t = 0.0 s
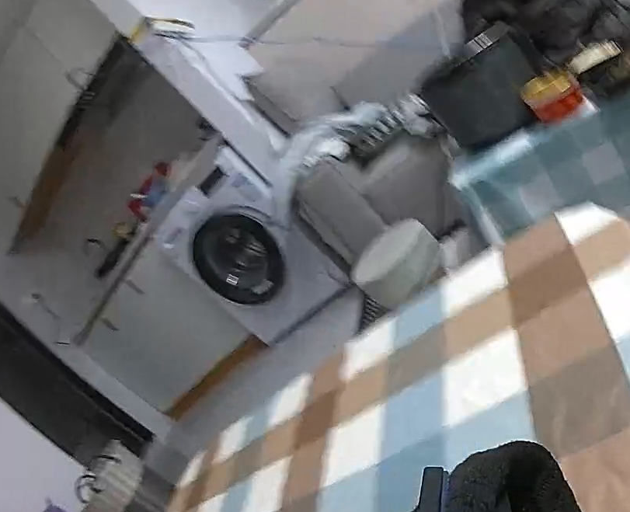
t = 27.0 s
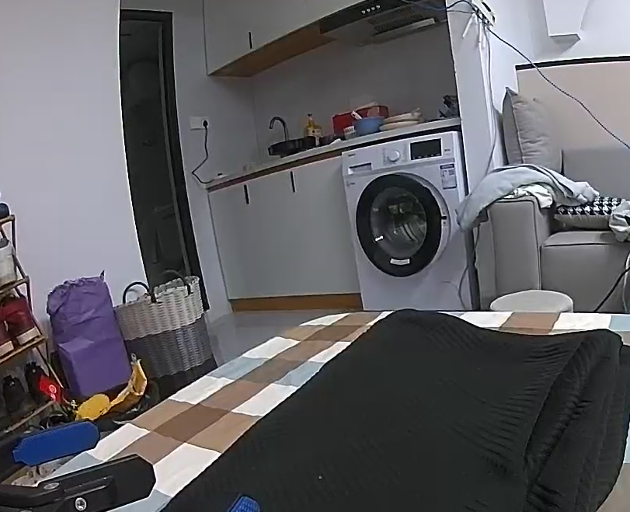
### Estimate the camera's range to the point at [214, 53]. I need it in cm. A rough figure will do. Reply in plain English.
The z-distance from the camera to the point at [214, 53] is 332 cm.

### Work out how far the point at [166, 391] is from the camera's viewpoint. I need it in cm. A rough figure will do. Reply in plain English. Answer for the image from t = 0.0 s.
The depth of the point at [166, 391] is 320 cm.

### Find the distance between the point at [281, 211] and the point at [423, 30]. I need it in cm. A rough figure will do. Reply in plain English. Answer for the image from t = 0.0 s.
The segment joining the point at [281, 211] and the point at [423, 30] has a length of 110 cm.

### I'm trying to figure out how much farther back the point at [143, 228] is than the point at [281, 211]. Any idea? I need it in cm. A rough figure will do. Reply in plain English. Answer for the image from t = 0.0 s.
The depth of the point at [143, 228] exceeds that of the point at [281, 211] by 54 cm.

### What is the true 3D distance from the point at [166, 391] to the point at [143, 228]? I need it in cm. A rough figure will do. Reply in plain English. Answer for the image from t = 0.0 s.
The point at [143, 228] lies at a distance from the point at [166, 391] of about 124 cm.

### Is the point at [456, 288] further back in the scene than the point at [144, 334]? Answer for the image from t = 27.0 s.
yes

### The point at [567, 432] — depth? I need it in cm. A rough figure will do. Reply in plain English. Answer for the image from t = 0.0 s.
The z-distance from the camera to the point at [567, 432] is 23 cm.

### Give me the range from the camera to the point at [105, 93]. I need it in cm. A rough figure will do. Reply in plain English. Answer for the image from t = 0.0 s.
The point at [105, 93] lies at roughly 249 cm from the camera.

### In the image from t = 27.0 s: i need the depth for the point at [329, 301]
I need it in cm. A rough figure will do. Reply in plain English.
The point at [329, 301] sits 297 cm from the camera.

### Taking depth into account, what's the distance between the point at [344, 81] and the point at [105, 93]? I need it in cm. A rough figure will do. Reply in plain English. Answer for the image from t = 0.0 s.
Measured in 3D, the distance from the point at [344, 81] to the point at [105, 93] is 137 cm.

